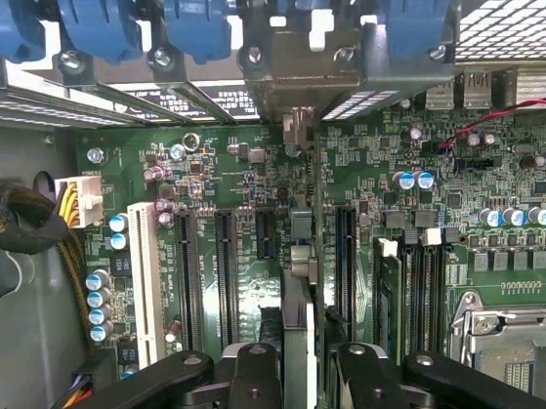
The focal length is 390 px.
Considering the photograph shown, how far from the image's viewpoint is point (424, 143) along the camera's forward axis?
192 millimetres

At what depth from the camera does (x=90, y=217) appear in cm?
18.4

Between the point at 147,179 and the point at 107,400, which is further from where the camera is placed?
the point at 147,179

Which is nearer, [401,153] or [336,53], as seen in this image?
[336,53]

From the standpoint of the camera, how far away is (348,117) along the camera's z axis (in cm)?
17.6

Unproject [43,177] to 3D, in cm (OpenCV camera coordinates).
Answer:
(-10.8, -1.3, 18.2)

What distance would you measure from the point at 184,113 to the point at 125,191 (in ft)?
0.19

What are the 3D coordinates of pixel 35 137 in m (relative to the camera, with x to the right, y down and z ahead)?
(-0.107, -0.031, 0.174)

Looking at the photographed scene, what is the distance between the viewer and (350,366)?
9.9 cm

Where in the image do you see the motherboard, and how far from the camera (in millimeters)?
(439,205), 198 millimeters

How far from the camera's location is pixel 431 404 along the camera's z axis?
0.307 ft

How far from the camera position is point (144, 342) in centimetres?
19.4

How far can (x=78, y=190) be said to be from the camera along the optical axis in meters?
0.17

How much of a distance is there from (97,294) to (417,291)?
0.17 meters

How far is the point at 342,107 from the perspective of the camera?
0.434 feet

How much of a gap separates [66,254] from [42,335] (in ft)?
0.12

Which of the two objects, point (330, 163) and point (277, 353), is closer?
point (277, 353)

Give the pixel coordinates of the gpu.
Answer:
[300,282]

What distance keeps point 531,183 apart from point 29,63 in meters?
0.22
